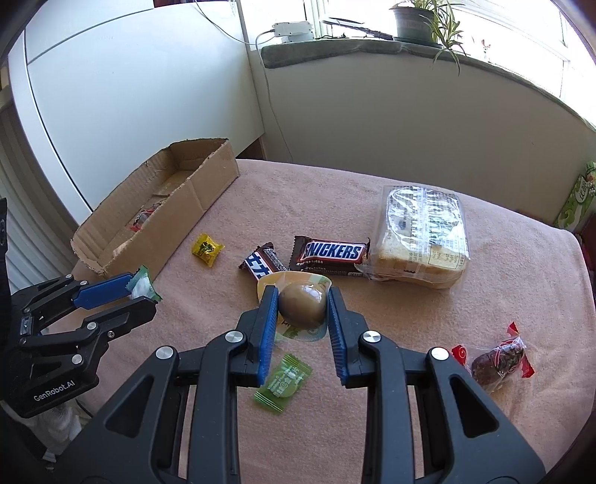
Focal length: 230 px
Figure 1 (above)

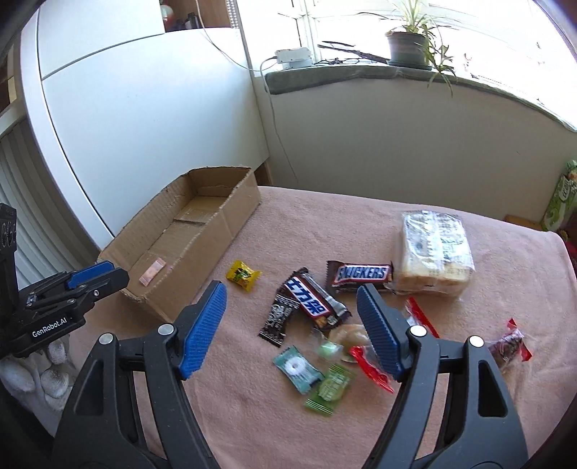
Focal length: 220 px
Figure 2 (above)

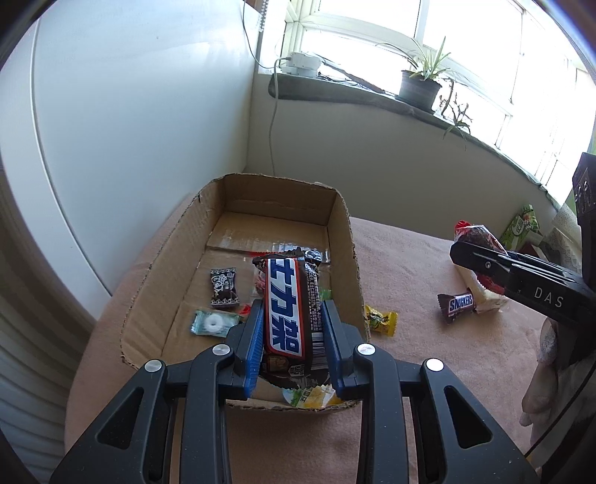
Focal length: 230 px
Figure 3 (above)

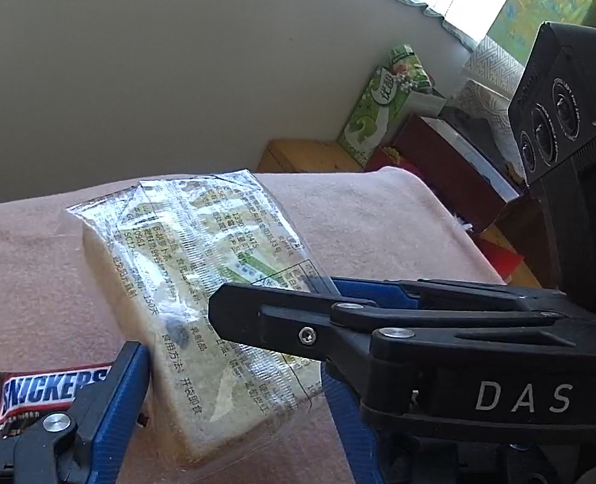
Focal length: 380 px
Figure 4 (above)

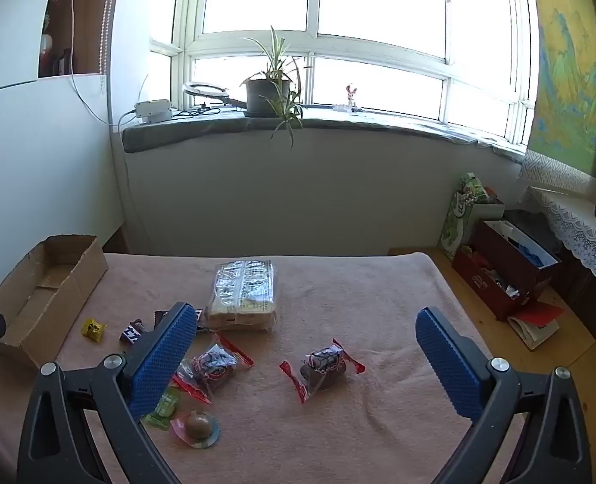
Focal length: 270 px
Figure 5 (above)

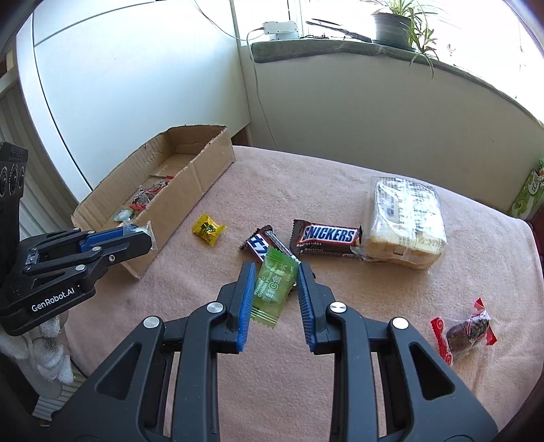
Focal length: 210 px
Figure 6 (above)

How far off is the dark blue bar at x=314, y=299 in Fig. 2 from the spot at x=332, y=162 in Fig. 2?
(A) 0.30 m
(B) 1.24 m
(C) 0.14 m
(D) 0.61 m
(D)

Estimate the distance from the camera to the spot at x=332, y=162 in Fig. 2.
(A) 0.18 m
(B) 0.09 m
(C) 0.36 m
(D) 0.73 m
(D)

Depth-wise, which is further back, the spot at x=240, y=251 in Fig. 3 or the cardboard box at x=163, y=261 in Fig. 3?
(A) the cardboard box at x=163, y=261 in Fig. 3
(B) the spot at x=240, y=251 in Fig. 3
(B)

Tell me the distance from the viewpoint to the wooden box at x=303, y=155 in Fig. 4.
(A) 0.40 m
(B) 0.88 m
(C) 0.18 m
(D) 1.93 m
(B)

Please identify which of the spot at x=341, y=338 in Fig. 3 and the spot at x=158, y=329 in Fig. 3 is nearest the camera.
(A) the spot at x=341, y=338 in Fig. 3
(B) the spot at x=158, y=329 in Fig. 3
(A)

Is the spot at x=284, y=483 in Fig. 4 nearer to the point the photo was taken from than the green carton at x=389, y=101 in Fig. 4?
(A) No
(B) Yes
(B)

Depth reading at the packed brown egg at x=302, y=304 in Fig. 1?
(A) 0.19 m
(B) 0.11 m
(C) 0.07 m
(B)

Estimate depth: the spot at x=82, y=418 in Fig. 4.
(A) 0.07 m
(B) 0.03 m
(A)

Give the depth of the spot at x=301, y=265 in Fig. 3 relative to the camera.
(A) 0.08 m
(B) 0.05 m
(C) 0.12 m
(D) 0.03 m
(C)

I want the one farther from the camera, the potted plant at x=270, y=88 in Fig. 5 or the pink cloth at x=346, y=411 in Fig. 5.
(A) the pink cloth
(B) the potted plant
(B)

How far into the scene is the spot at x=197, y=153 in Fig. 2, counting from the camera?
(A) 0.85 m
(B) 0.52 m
(B)

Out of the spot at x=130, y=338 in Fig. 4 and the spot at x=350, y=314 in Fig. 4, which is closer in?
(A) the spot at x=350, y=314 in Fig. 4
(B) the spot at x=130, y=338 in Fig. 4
(A)

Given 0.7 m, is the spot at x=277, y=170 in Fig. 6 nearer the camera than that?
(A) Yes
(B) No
(A)

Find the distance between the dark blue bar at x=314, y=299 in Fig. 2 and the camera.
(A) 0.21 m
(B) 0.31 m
(A)

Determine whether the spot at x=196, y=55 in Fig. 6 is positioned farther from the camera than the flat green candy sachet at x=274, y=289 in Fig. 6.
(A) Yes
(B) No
(A)

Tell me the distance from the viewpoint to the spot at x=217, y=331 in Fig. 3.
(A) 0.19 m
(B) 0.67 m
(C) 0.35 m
(A)

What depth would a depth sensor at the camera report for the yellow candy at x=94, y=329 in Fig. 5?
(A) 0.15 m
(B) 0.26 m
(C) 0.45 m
(B)

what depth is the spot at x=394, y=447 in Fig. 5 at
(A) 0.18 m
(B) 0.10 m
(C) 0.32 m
(A)

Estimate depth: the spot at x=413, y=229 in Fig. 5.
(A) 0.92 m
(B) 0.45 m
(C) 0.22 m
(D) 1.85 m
(A)

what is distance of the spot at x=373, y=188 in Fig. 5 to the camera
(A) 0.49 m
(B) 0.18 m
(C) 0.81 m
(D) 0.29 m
(C)

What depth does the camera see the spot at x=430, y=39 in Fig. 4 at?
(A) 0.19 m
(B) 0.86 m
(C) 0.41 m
(B)

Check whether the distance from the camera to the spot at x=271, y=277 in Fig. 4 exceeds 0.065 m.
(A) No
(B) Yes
(B)

